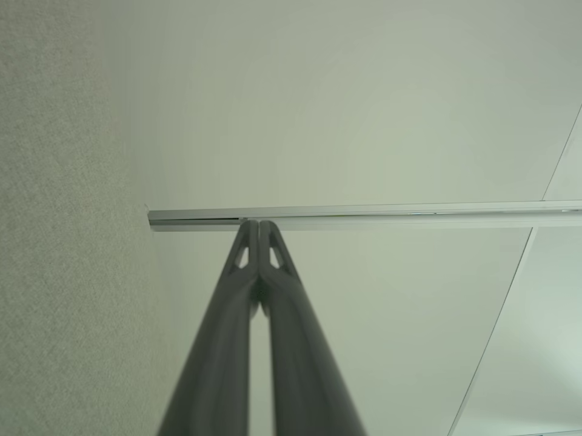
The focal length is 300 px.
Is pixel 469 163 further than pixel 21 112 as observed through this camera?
Yes

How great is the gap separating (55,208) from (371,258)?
29.84 inches

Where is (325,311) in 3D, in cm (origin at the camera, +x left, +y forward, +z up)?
(-9.9, 89.9, -27.7)

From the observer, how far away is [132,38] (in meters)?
0.544

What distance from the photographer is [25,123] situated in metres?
0.174

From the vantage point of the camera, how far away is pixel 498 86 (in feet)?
2.215

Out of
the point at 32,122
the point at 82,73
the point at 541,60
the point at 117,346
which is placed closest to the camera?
the point at 32,122

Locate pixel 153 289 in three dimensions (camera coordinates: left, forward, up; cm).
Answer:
(18.7, 39.2, -9.7)

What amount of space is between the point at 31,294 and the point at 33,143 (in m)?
0.101

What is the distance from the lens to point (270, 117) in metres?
0.642

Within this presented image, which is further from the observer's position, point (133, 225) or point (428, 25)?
point (428, 25)

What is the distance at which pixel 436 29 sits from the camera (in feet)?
1.986

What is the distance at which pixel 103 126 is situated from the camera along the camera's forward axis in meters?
0.273

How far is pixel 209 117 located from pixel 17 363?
55.5cm

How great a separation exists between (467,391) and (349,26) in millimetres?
1253

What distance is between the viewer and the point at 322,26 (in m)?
0.575

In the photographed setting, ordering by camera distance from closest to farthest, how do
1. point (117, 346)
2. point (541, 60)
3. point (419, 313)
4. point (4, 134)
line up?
point (4, 134) → point (117, 346) → point (541, 60) → point (419, 313)

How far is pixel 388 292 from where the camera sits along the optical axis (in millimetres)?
898

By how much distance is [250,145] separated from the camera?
2.175 ft

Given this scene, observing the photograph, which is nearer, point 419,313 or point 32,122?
point 32,122

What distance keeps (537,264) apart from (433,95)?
612 mm

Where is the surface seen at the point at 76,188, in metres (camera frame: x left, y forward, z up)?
(0.175, 0.226, 0.024)

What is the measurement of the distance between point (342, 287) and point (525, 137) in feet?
1.924
